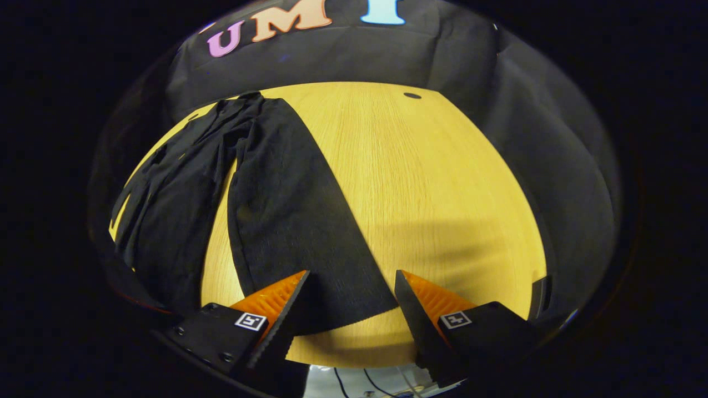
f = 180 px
What's the distance from my viewpoint to the spot at pixel column 301, row 89? Roughly is fine.
Roughly 49 cm.
What's the distance from my viewpoint to the spot at pixel column 304, row 185? Roughly is fine.
Roughly 21 cm.
What's the distance from my viewpoint to the spot at pixel column 395, row 109? Roughly is fine.
Roughly 38 cm.
What's the distance from my viewpoint to the spot at pixel column 392, row 209? Roughly is fine.
Roughly 20 cm.
What's the distance from my viewpoint to the spot at pixel column 445, row 256? Roughly is fine.
Roughly 16 cm.
